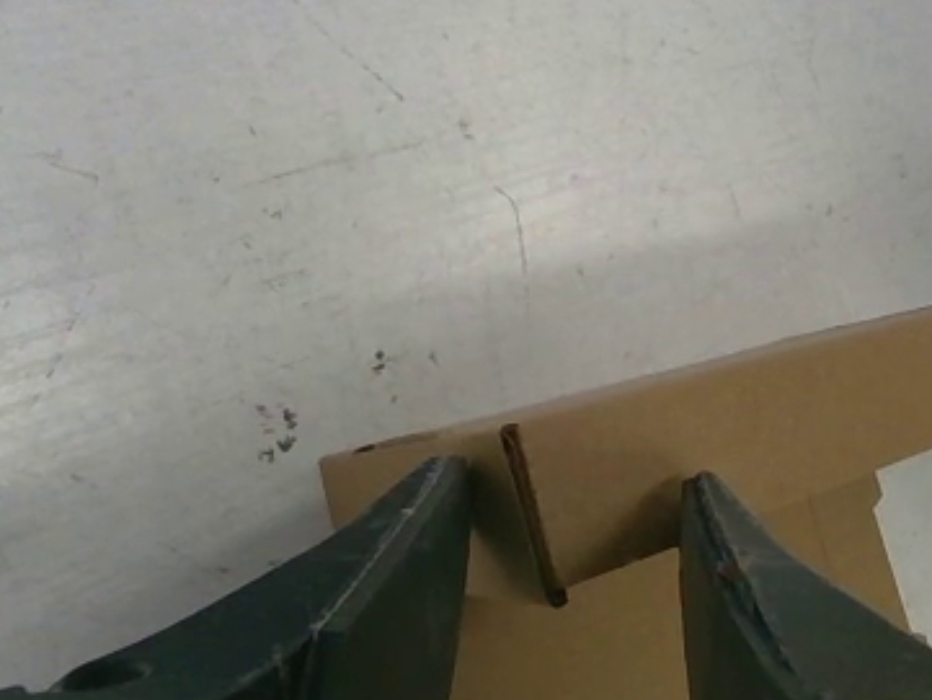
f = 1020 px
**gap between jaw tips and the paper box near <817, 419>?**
About 0.045 m

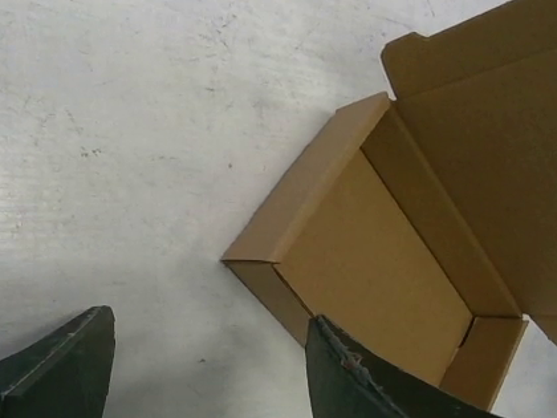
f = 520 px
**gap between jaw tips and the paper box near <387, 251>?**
About 0.103 m

